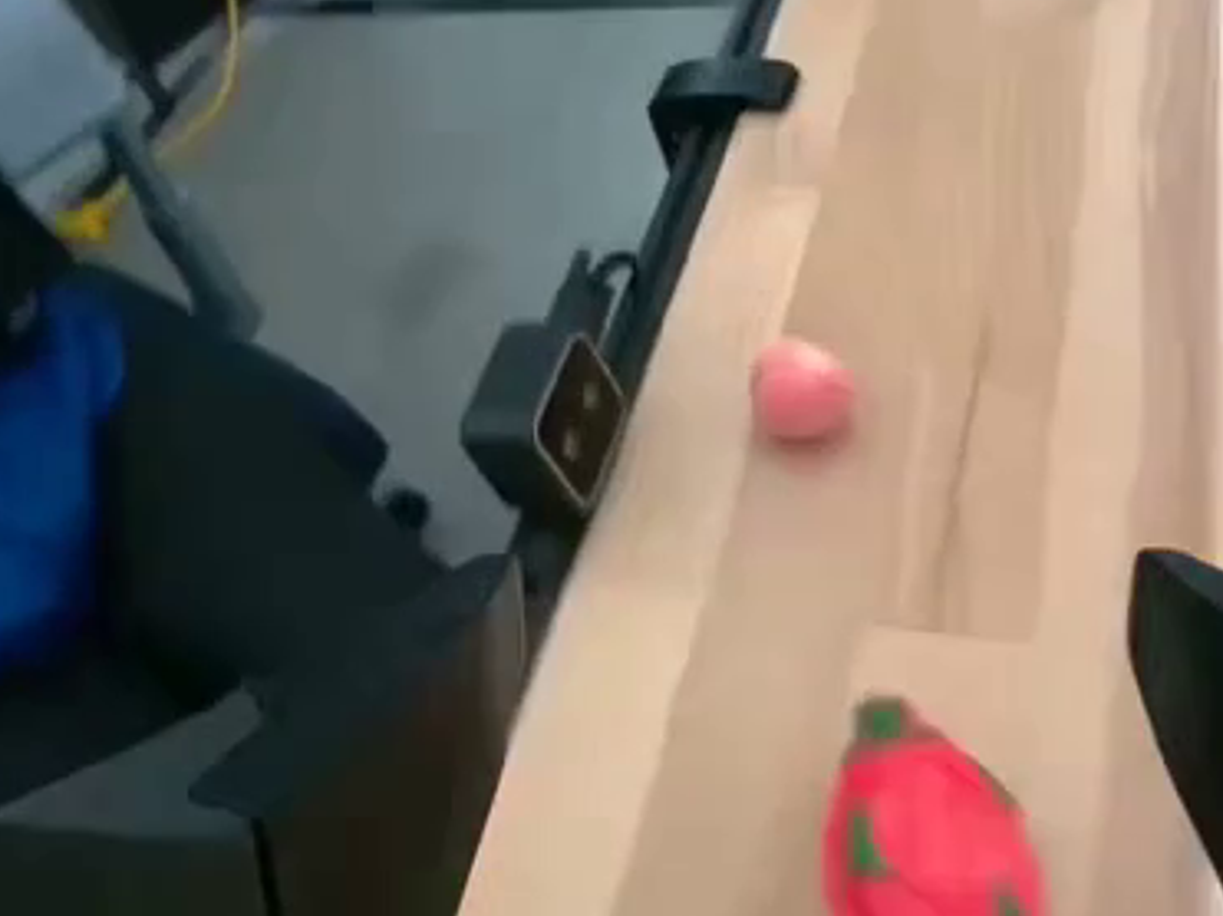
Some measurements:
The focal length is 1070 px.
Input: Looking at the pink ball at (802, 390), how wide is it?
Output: 3.2 centimeters
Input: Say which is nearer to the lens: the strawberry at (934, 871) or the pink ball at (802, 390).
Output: the strawberry
